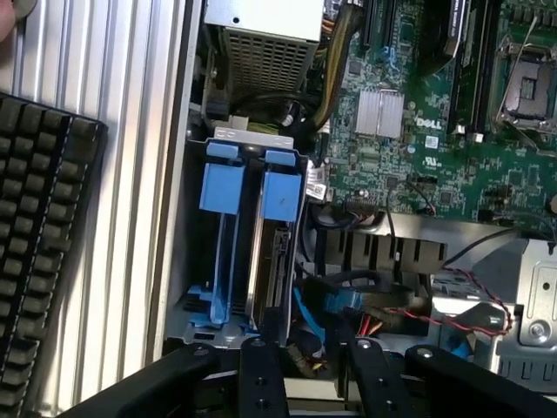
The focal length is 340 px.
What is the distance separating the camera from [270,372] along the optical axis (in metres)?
0.089

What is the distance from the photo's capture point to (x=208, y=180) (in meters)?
0.191

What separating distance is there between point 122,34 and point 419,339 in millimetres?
390

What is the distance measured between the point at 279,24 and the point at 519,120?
0.962 ft

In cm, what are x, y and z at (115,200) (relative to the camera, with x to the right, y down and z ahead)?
(-16.4, -1.2, 34.4)

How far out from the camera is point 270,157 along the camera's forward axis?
0.623ft

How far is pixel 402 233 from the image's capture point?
1.168 ft

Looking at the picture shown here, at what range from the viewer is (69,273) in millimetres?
334

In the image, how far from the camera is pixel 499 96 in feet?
1.145

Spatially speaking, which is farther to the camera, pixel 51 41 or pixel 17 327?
pixel 51 41

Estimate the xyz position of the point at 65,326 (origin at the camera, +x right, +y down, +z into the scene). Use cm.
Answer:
(-21.6, 11.6, 34.5)

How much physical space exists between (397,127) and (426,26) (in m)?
0.095

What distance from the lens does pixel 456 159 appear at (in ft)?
1.140

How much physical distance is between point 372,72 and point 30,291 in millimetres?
382

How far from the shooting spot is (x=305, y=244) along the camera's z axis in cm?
33.6

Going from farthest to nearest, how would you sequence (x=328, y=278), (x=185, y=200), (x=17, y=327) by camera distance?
(x=17, y=327) → (x=328, y=278) → (x=185, y=200)

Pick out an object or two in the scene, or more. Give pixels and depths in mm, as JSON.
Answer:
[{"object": "black keyboard", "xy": [43, 261], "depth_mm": 305}, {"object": "disk", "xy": [271, 261], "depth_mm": 202}]

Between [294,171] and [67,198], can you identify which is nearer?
[294,171]
